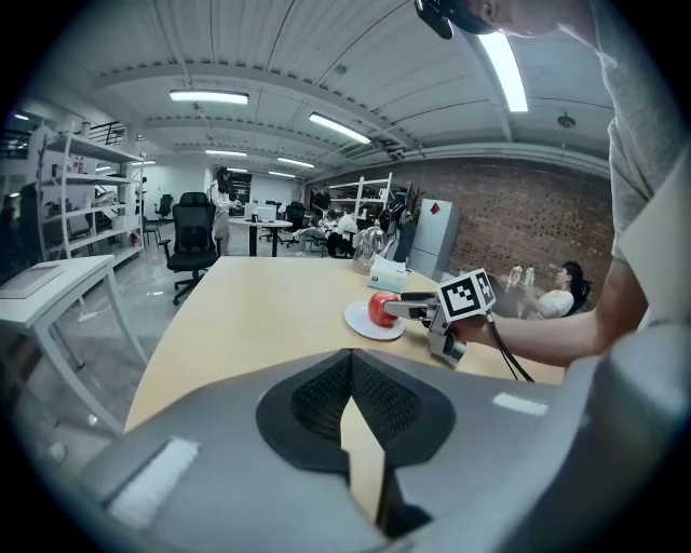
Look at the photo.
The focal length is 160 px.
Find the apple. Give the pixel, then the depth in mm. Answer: <381, 309>, 351 mm
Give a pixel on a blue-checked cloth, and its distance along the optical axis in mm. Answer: This image doesn't seem to have a blue-checked cloth in it.
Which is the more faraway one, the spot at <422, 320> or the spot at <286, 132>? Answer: the spot at <286, 132>
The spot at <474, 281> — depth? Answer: approx. 213 mm
